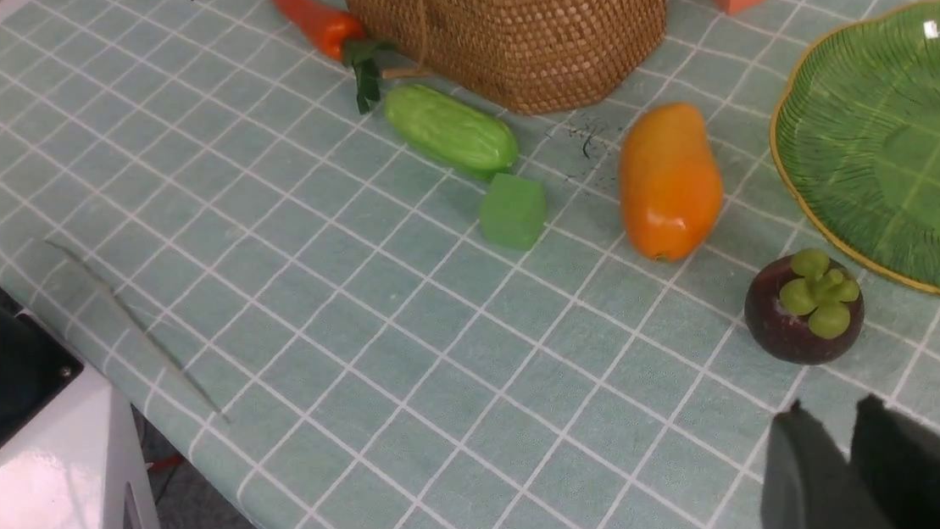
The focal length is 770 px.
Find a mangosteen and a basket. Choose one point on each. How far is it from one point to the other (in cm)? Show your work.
Mangosteen: at (804, 297), depth ≈ 41.5 cm
Basket: at (536, 33), depth ≈ 51.4 cm
Gap in the image plane ≈ 22.6 cm
Depth gap = 51.4 − 41.5 = 9.9 cm
Straight-line distance = √(gap in the image plane² + depth gap²) = √(22.6² + 9.9²) = 24.7 cm
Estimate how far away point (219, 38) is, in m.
0.706
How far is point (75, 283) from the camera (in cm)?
57.2
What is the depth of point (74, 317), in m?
0.555
